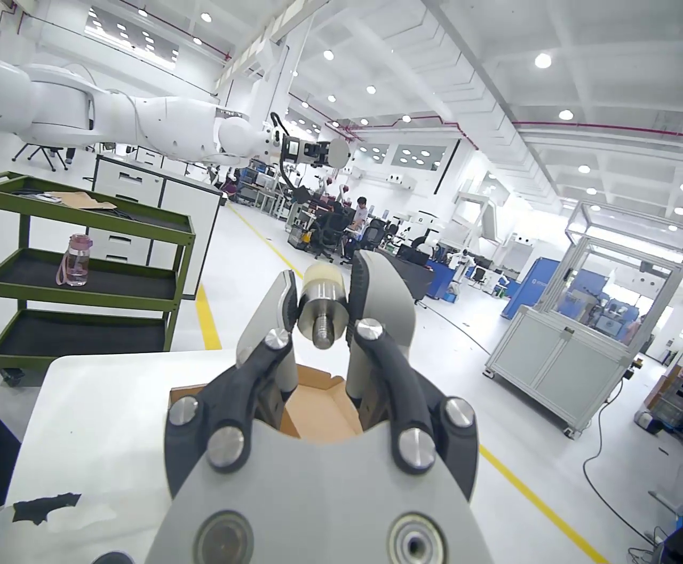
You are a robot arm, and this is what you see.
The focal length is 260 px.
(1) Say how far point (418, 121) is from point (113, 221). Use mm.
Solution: 6789
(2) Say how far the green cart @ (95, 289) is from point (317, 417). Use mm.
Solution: 1091
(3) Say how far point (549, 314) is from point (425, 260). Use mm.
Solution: 1710
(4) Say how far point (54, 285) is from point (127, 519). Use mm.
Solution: 1070
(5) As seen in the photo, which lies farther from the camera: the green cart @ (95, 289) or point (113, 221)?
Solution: green cart @ (95, 289)
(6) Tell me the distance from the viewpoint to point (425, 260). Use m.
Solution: 3.646
